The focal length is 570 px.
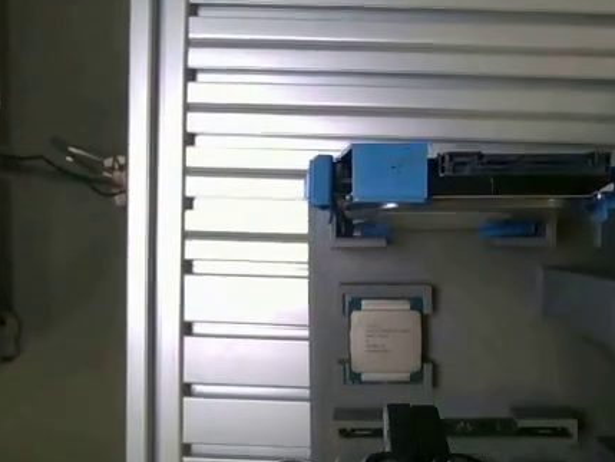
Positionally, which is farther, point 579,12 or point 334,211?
point 579,12

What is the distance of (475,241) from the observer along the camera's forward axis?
33.7 centimetres

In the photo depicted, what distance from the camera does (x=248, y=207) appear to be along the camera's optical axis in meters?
0.36

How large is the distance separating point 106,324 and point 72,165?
336 mm

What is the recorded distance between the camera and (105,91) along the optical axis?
1213mm

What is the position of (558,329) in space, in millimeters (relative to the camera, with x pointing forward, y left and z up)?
(330, -154, -60)

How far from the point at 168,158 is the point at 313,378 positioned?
0.541ft

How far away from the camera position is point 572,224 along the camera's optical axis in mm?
330

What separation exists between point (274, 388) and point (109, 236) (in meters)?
0.96

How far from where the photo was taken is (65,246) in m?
1.24

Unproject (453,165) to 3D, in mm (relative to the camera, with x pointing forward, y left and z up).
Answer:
(196, -51, 23)

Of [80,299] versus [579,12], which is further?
[80,299]

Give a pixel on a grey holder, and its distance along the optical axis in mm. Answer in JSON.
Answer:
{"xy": [523, 345], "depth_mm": 333}

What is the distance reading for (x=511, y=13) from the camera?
0.34m

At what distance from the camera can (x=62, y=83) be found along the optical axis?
1.23 meters

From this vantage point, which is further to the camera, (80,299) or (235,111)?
(80,299)

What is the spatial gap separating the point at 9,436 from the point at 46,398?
0.407 feet

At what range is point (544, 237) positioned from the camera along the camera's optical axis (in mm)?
297

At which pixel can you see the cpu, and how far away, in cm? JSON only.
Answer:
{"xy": [384, 336], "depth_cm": 33.0}
